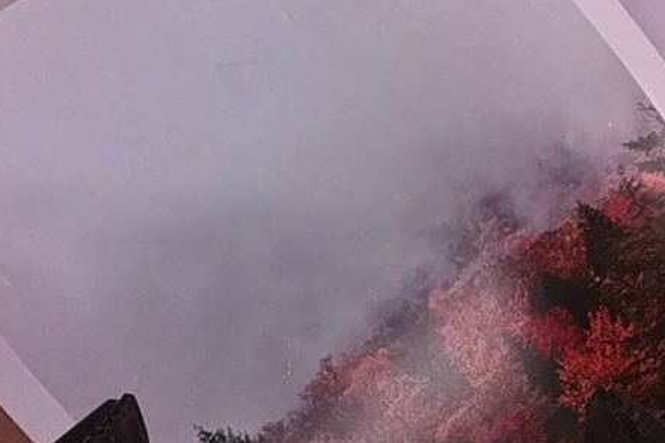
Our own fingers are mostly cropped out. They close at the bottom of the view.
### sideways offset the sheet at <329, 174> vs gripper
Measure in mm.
That's 11 millimeters left.

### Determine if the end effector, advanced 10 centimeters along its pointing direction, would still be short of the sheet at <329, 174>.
Yes.

